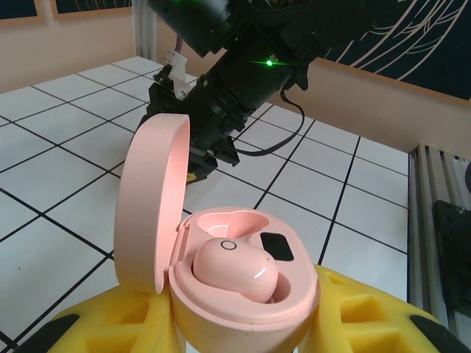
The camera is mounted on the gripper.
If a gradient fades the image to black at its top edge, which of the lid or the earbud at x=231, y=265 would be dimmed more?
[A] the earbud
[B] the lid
[B]
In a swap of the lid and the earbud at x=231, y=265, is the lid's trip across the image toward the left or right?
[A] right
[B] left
[A]
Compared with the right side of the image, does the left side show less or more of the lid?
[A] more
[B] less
[A]
